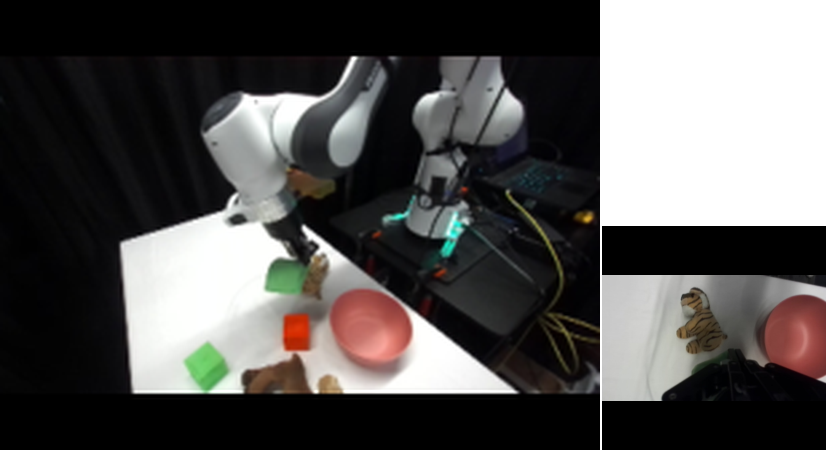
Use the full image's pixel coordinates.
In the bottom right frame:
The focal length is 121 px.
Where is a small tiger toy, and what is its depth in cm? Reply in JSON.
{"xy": [700, 323], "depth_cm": 23.7}
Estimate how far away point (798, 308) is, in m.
0.279
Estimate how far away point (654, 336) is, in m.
0.287
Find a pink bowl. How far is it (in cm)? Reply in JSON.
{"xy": [794, 337], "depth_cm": 31.1}
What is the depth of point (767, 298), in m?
0.307
